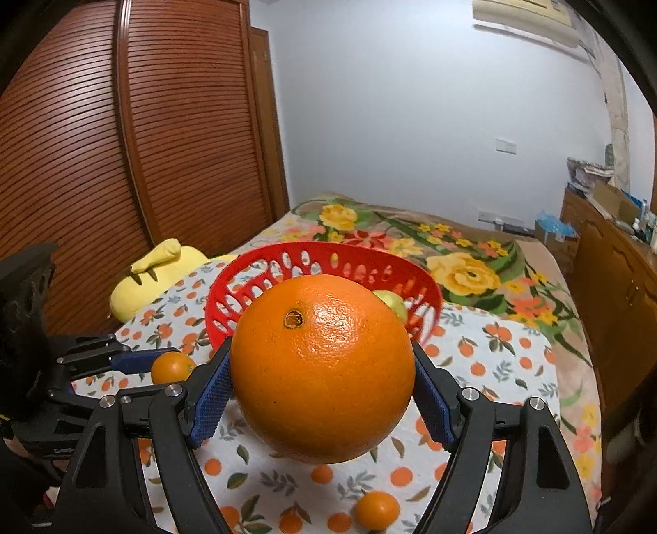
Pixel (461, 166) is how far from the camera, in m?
Depth: 1.6 metres.

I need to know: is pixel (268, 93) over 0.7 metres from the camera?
Yes.

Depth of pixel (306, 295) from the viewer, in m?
The depth is 0.1 metres.

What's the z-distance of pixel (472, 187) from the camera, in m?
Around 1.7 metres.

